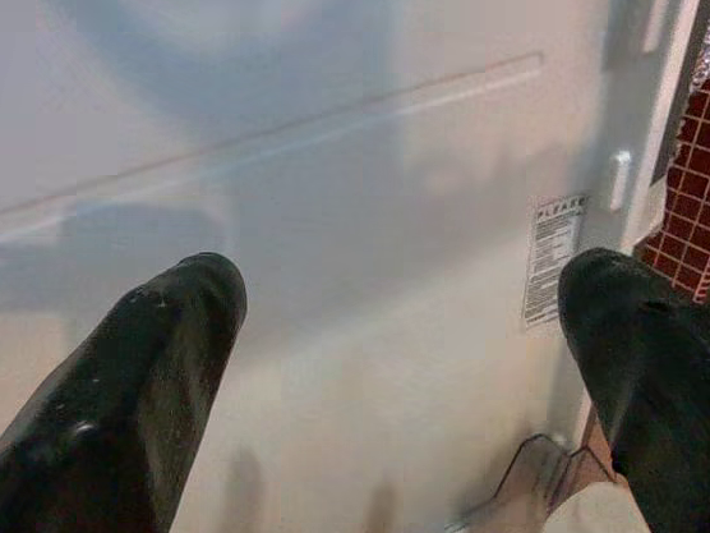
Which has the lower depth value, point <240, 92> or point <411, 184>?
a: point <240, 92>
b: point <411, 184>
a
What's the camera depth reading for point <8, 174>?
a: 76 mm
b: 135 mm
b
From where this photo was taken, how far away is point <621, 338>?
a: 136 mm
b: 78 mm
b
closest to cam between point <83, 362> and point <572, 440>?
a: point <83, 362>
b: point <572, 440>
a
